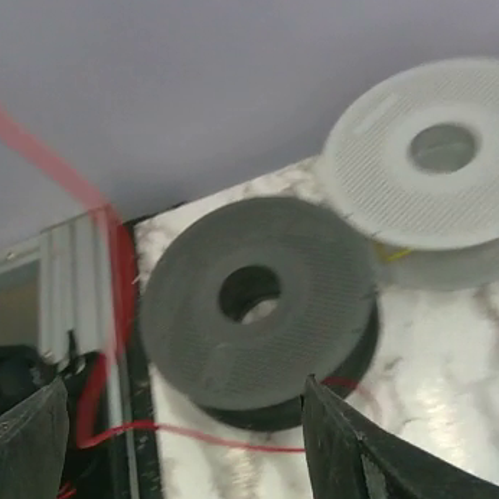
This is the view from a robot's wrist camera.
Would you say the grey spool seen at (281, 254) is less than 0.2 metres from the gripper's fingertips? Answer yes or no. no
